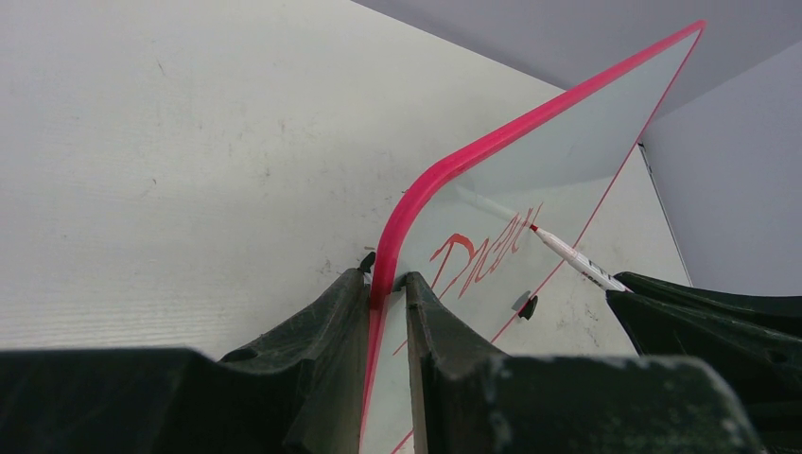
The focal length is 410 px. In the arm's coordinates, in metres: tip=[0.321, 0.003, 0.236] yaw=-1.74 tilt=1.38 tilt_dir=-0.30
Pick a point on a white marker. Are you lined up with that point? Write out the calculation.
White marker: pixel (577, 260)
Spot straight below the gripper: (384, 278)
Error right in the image ≈ 0.156 m
Error up in the image ≈ 0.050 m
Image right, in the arm's axes = (cos(yaw), sin(yaw)) = (cos(-1.74), sin(-1.74)) = (-0.168, -0.986)
Image up, in the arm's axes = (-sin(yaw), cos(yaw)) = (0.986, -0.168)
Move = error right * image right + error up * image up = 0.156 * (-0.168, -0.986) + 0.050 * (0.986, -0.168) = (0.023, -0.162) m
Target = tip + move = (0.321, 0.003) + (0.023, -0.162) = (0.344, -0.159) m
Distance to move = sqrt(0.023^2 + (-0.162)^2) = 0.164 m
Lined up (within 0.02 m)? 0.164 >= 0.02, so no
